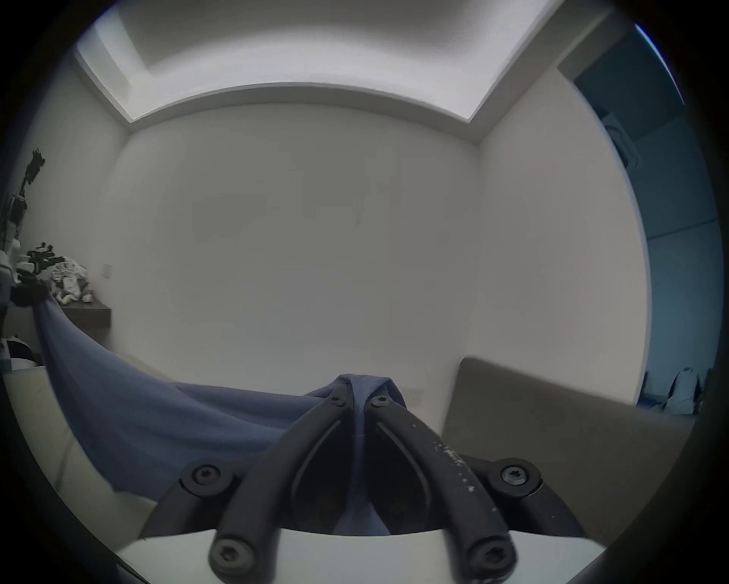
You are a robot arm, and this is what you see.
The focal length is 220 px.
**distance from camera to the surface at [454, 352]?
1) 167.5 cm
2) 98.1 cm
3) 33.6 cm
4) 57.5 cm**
2

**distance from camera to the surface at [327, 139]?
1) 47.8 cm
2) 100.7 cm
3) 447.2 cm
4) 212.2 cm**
2

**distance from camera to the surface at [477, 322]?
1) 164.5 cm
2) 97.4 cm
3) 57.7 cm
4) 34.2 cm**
2

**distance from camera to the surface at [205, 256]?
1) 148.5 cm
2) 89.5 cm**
2

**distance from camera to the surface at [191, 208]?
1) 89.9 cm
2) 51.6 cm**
1

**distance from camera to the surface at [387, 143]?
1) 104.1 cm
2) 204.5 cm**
1

